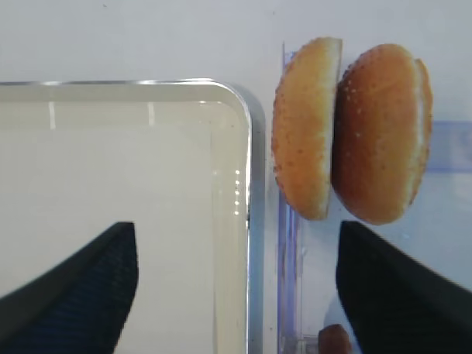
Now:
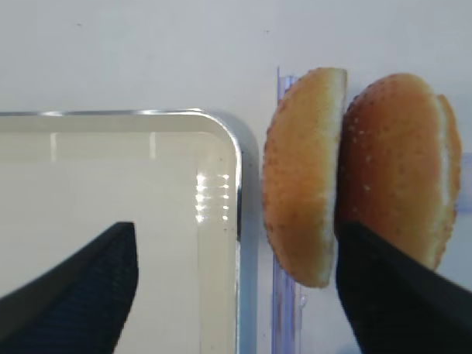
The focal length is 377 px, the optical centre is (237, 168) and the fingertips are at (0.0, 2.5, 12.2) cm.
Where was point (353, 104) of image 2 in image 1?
[347, 71]
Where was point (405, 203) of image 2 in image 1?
[388, 143]
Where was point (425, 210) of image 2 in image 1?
[403, 148]
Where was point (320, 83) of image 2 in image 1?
[320, 47]
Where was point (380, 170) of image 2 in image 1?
[368, 119]
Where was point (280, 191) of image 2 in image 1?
[288, 133]
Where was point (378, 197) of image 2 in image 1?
[367, 141]
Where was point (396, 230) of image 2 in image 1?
[380, 166]
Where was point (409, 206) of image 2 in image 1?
[391, 146]
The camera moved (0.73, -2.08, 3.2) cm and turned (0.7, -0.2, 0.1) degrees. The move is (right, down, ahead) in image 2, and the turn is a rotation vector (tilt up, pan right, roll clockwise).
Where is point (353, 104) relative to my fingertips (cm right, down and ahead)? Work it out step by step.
Match in image 1: (347, 71)
Lens distortion: small
With the camera's turn undone = (347, 71) rotated by (-0.7, 0.2, -0.1) degrees = (348, 76)
Parallax in y = 76 − 104 = -28 px
Pixels from centre = 76 − 168 = -92 px
Depth = (focal length × move down − pixels from centre × move ahead) / parallax = (377 × (-2.08) − (-92) × 3.2) / (-28) = (-784.16 − (-294.4)) / (-28) = -489.76 / (-28) = 17.5 cm
Right of the camera = (x − centre x) × depth / focal length = (353 − 237) × 17.5 / 377 = 5.4 cm
Down from the camera = (y − centre y) × depth / focal length = (104 − 168) × 17.5 / 377 = -3.0 cm
From the fingertips = (right, down, depth) − fingertips = (5.4, -3.0, 17.5) − (0.0, 2.5, 12.2) = (5.4, -5.5, 5.3) cm
Between the fingers? no
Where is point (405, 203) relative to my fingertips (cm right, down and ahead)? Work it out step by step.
Match in image 1: (388, 143)
Lens distortion: small
With the camera's turn undone = (388, 143) rotated by (-0.7, 0.2, -0.1) degrees = (389, 147)
Parallax in y = 147 − 203 = -56 px
Pixels from centre = 147 − 168 = -21 px
Depth = (focal length × move down − pixels from centre × move ahead) / parallax = (377 × (-2.08) − (-21) × 3.2) / (-56) = (-784.16 − (-67.2)) / (-56) = -716.96 / (-56) = 12.8 cm
Right of the camera = (x − centre x) × depth / focal length = (405 − 237) × 12.8 / 377 = 5.7 cm
Down from the camera = (y − centre y) × depth / focal length = (203 − 168) × 12.8 / 377 = 1.2 cm
From the fingertips = (right, down, depth) − fingertips = (5.7, 1.2, 12.8) − (0.0, 2.5, 12.2) = (5.7, -1.3, 0.6) cm
Between the fingers? no
